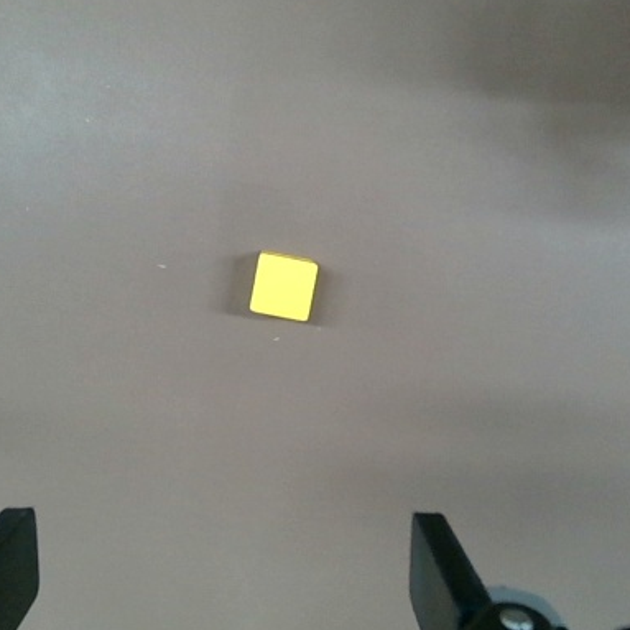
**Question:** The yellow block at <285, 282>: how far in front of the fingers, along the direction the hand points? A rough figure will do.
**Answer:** approximately 37 cm

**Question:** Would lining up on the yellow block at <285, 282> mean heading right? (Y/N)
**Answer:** Y

